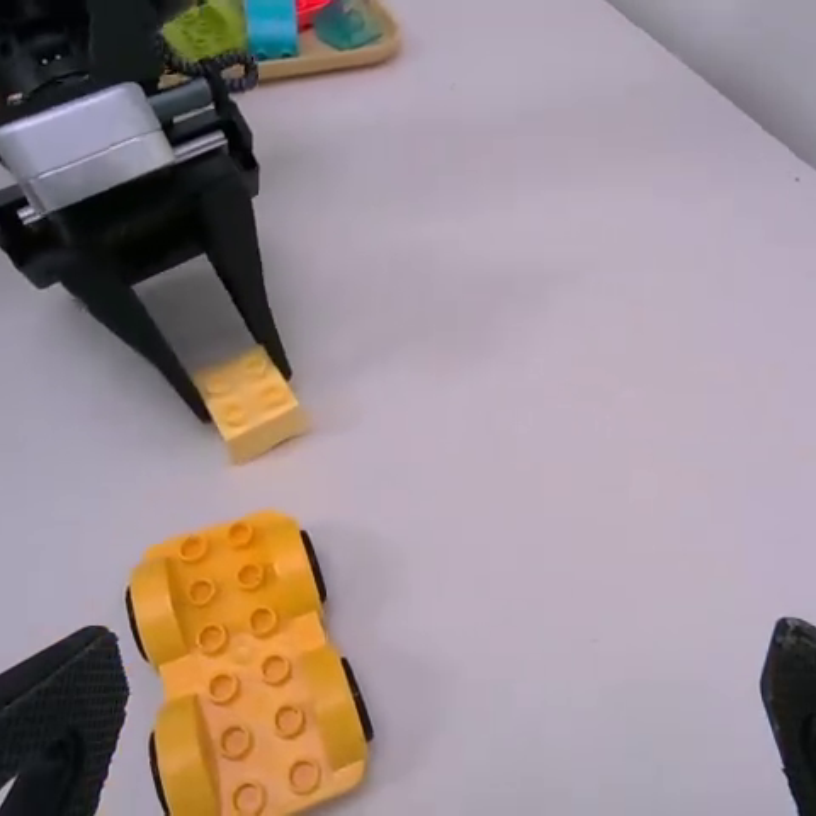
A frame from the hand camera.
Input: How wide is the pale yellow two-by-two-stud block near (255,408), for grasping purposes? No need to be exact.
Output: The width across the pale yellow two-by-two-stud block near (255,408) works out to 3 cm.
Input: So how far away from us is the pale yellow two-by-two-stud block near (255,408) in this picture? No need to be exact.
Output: The depth at the pale yellow two-by-two-stud block near (255,408) is 26 cm.
